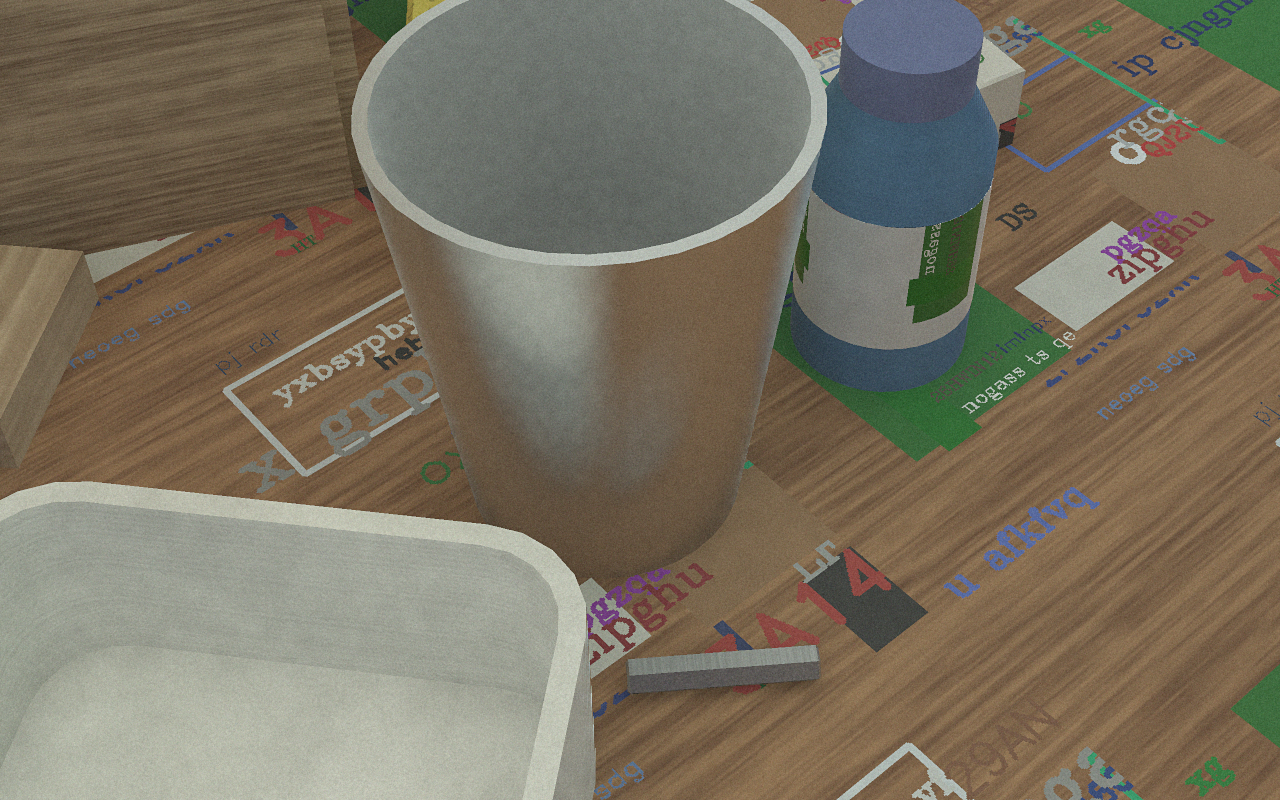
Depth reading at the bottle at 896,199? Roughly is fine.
386 millimetres

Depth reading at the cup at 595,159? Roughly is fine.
393 millimetres

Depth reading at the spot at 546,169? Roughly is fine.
392 millimetres

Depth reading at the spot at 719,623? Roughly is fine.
386 millimetres

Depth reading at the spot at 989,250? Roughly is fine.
464 millimetres

